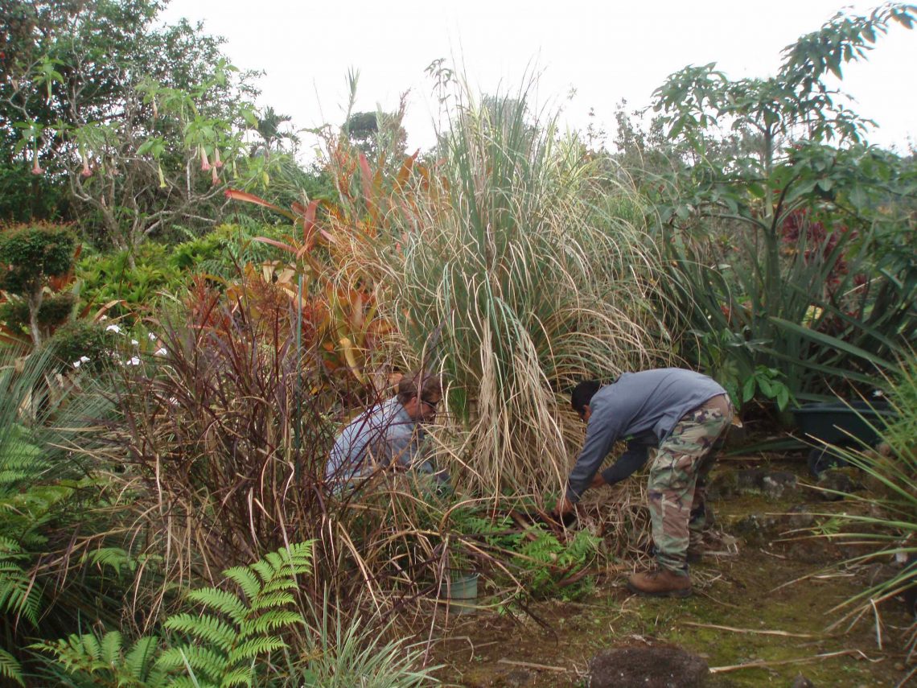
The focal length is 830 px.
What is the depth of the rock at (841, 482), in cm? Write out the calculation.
Endpoints: (817, 484), (860, 484)
True size: about 26.6 cm
Size in the image = 860 - 817 = 43 px
Depth = focal length * true size / size in the image = 830 * 26.6 / 43 = 513.4 cm
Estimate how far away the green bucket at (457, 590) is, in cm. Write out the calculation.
Endpoints: (457, 570), (457, 614)
True size: about 20.1 cm
Size in the image = 614 - 570 = 44 px
Depth = focal length * true size / size in the image = 830 * 20.1 / 44 = 379.2 cm
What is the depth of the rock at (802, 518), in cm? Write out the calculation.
Endpoints: (788, 517), (814, 517)
True size: about 15.1 cm
Size in the image = 814 - 788 = 26 px
Depth = focal length * true size / size in the image = 830 * 15.1 / 26 = 482.0 cm
